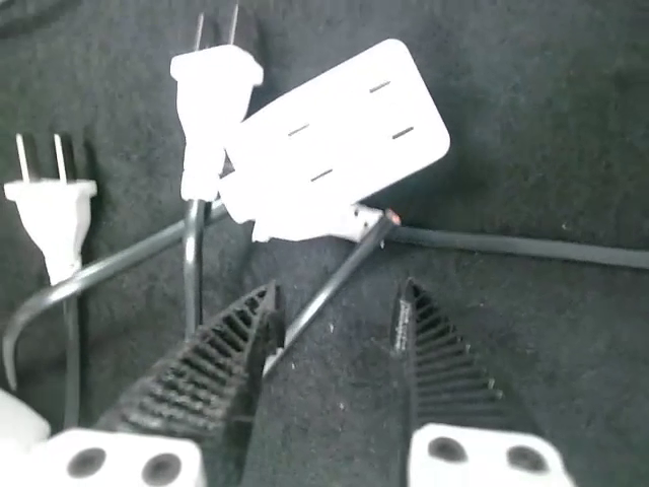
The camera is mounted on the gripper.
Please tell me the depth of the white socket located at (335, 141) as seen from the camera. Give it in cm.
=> Estimated at 12 centimeters.
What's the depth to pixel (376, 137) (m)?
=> Maybe 0.11 meters.
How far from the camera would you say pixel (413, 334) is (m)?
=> About 0.11 meters from the camera.
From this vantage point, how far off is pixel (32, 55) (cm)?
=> Maybe 14 centimeters.
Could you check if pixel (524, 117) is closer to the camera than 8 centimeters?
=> No
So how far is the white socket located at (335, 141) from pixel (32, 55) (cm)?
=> The distance is about 10 centimeters.
